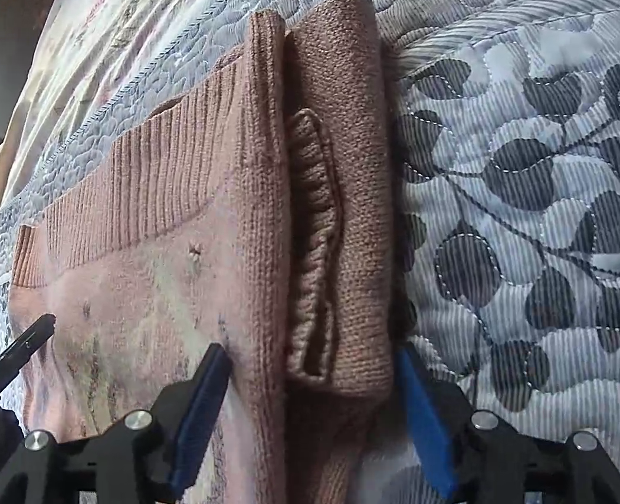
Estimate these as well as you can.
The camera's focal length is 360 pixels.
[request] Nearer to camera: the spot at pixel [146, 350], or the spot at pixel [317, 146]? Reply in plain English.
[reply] The spot at pixel [317, 146], it seems.
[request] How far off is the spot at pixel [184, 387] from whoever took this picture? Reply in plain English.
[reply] It's 92 mm away.
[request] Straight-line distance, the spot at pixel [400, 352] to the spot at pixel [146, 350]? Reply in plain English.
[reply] Around 127 mm, point to point.
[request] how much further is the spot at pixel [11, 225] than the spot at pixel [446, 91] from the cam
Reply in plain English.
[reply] Approximately 401 mm.
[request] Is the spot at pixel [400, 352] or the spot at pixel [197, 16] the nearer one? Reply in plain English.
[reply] The spot at pixel [400, 352] is the nearer one.
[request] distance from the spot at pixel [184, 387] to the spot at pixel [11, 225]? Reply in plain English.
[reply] ~692 mm
